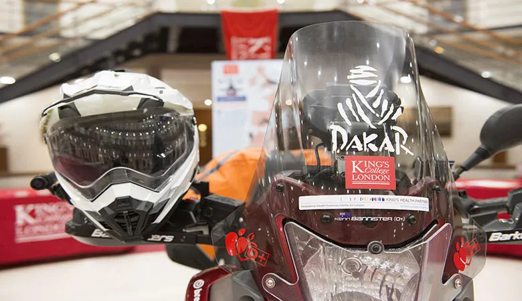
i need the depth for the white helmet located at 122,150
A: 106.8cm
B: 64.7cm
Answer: A
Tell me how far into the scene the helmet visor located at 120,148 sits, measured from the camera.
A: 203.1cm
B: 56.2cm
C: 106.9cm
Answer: C
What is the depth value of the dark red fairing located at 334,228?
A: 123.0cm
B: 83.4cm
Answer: B
